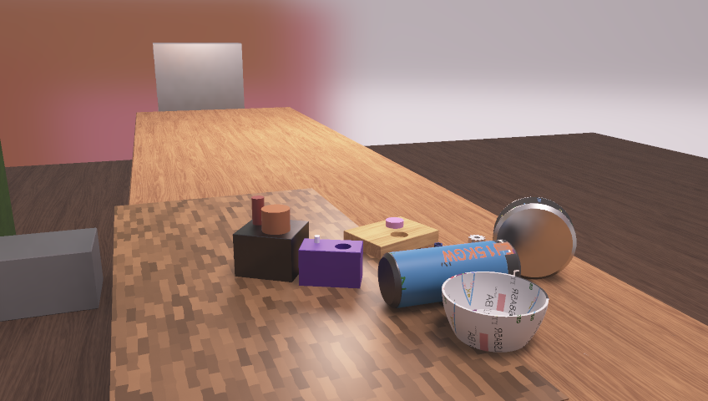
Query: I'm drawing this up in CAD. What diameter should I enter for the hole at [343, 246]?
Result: approximately 0.7 inches
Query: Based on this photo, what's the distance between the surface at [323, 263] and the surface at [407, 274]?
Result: approximately 4.0 inches
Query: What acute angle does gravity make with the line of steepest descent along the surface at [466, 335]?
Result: approximately 24°
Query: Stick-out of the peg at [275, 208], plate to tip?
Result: approximately 1.0 inches
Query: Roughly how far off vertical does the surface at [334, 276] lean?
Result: approximately 0°
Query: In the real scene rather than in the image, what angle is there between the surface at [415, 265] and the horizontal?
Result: approximately 40°
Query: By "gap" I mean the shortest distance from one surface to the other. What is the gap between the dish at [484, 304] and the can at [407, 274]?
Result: approximately 0.2 inches
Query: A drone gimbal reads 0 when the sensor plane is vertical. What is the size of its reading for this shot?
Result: approximately 16°
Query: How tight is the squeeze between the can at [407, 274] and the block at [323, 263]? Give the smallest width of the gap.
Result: approximately 0.9 inches
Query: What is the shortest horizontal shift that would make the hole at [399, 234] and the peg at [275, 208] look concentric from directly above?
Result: approximately 6.3 inches
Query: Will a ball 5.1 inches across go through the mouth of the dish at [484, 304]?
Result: no
